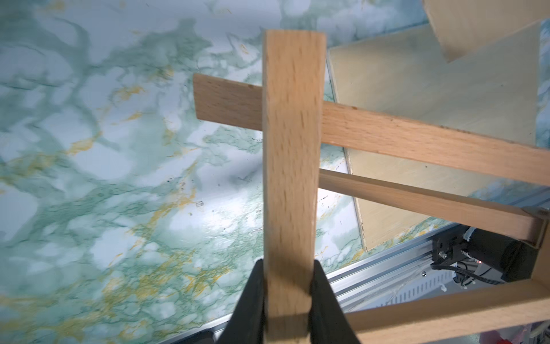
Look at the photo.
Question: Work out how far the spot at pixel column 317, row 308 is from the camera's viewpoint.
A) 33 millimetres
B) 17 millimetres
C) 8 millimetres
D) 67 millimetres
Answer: D

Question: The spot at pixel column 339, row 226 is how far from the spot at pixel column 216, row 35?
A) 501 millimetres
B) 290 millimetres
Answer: B

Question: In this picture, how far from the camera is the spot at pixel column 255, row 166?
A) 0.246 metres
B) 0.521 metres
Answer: A

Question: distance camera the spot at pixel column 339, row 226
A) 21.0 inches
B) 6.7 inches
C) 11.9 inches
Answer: C

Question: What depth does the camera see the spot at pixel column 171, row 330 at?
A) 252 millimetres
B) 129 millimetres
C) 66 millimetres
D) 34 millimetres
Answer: A

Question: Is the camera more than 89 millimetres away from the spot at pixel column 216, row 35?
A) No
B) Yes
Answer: B

